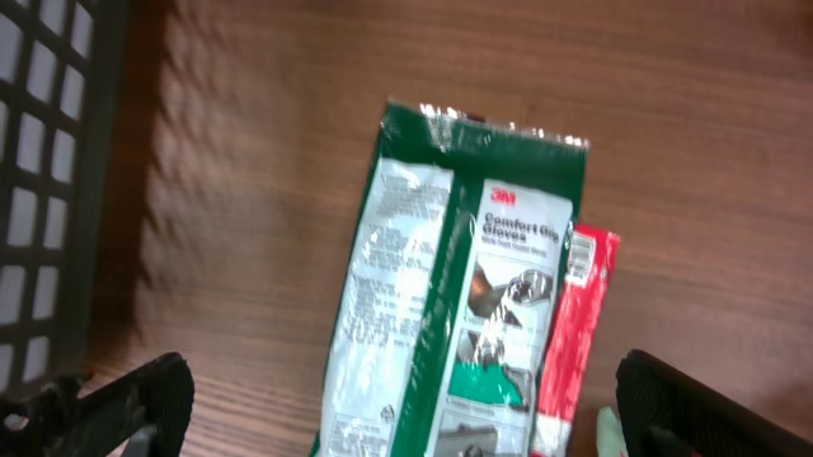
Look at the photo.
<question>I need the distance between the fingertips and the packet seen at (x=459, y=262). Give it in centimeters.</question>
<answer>~16.3 centimeters.</answer>
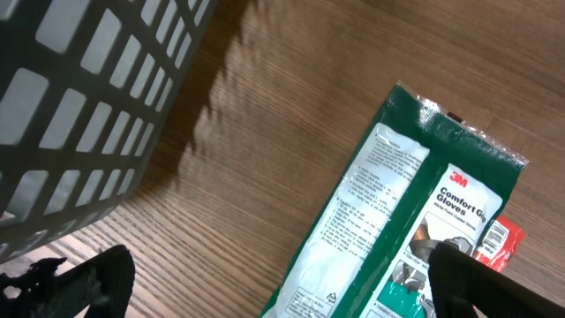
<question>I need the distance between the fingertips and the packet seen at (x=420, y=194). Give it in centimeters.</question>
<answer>~19.1 centimeters.</answer>
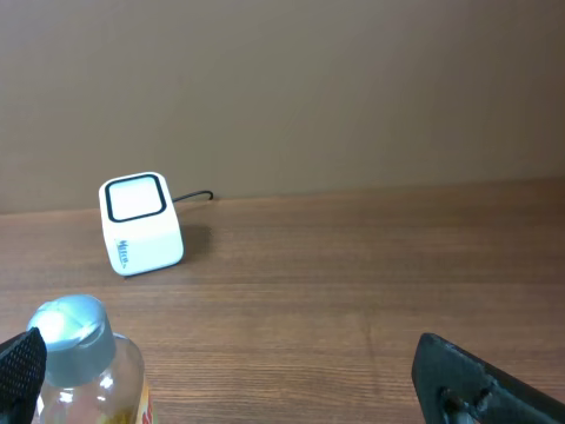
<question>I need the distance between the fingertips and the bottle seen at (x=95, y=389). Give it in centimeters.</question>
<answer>~8.9 centimeters.</answer>
